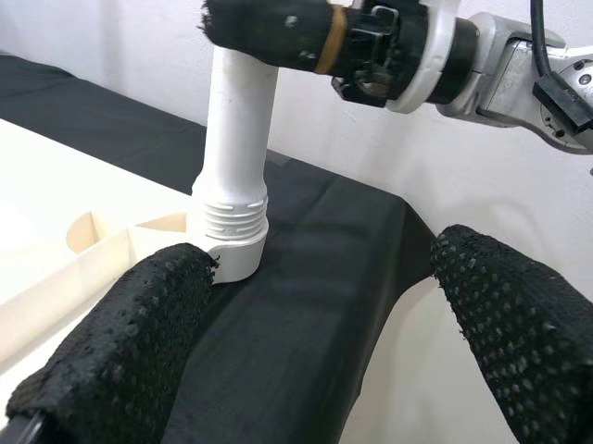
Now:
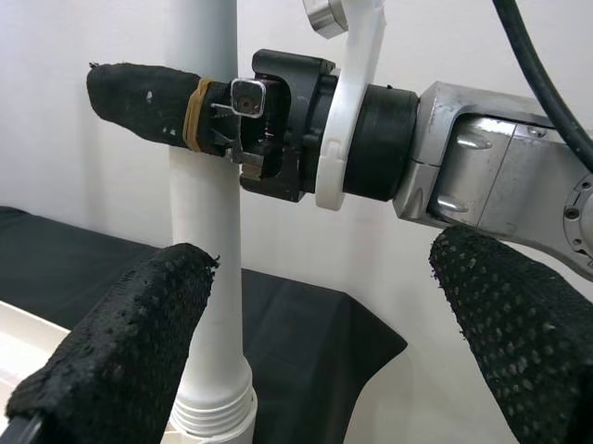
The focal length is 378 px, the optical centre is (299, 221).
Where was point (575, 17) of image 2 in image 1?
out of view
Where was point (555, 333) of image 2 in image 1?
on the gripper
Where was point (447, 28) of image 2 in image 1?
out of view
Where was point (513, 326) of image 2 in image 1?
on the gripper
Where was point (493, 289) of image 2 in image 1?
on the gripper
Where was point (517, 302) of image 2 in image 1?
on the gripper
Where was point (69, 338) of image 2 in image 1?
on the gripper
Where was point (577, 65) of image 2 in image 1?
out of view
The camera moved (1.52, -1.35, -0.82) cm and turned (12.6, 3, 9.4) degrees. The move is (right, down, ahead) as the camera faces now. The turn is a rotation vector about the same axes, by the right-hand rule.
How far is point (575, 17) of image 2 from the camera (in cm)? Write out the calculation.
In image 1: out of view, so can't triangulate
Estimated depth ≈ 36.6 cm
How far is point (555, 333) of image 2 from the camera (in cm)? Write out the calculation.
In image 1: it moves with the camera, so can't triangulate
Estimated depth ≈ 6.2 cm
